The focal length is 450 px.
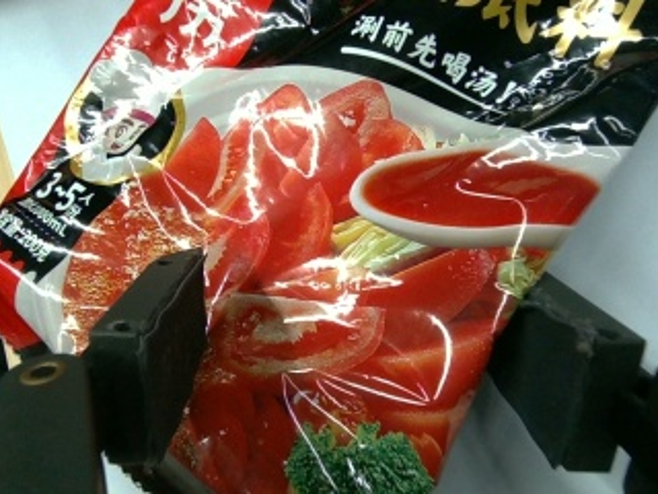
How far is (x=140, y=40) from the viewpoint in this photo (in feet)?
0.397

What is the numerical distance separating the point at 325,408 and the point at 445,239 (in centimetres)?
3.9

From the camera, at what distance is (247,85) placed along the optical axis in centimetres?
10.4

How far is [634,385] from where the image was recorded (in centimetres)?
7.0

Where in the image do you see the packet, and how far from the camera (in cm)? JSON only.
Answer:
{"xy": [325, 235], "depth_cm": 9.2}

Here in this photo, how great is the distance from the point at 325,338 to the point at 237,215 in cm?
3.5

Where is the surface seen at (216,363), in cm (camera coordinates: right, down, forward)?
(-2.3, 2.4, 9.1)

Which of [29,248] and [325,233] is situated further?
[29,248]

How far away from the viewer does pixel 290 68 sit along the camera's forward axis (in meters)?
0.101

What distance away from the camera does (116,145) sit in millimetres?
115

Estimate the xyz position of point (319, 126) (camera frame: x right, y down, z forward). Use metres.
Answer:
(-0.002, -0.026, 0.097)

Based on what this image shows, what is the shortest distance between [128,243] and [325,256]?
0.055 metres

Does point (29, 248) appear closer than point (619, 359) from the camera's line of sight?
No

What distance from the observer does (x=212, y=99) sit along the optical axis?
10.7 cm

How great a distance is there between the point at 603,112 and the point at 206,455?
99 mm

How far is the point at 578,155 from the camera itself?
8.4 centimetres

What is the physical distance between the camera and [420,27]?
93 millimetres

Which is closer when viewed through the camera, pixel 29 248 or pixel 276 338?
pixel 276 338
